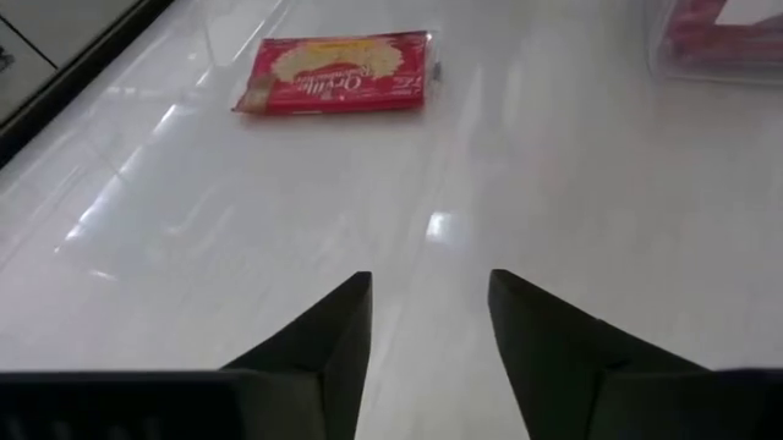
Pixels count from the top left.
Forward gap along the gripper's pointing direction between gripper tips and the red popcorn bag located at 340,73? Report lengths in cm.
26.3 centimetres
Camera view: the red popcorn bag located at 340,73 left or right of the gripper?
Left
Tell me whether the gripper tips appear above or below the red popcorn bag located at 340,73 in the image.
Below
